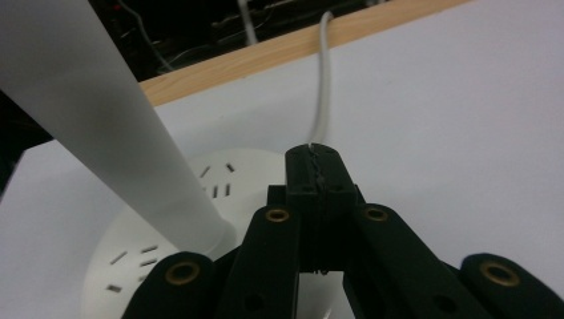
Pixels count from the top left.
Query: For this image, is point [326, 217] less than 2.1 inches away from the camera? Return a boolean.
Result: False
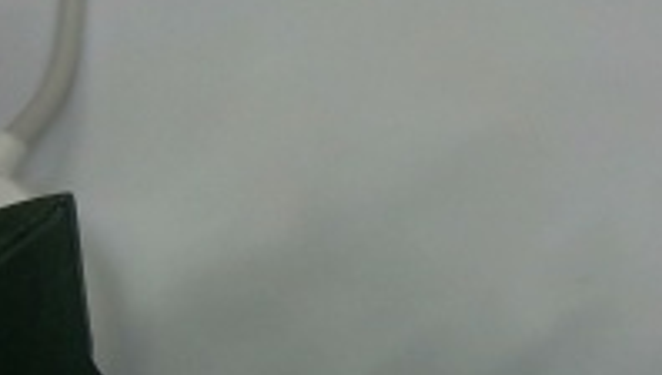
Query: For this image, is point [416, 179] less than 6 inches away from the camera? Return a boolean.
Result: False
